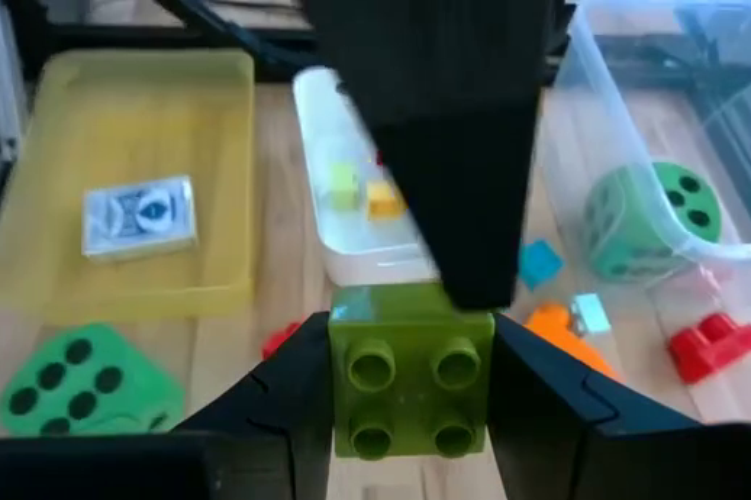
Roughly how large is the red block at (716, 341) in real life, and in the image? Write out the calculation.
Actual size ~ 6.7 cm
Endpoints: (674, 364), (748, 324)
Size in pixels = sqrt((748 - 674)**2 + (364 - 324)**2) = 84 px
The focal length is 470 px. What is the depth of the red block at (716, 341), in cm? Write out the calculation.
Depth = focal length * actual size / size in pixels = 470 * 6.7 / 84 = 37.5 cm
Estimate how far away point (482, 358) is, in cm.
9.0
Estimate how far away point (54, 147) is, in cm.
42.8
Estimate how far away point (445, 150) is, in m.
0.076
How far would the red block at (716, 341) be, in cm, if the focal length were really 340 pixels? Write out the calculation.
Depth = focal length * actual size / size in pixels = 340 * 6.7 / 84 = 27.1 cm
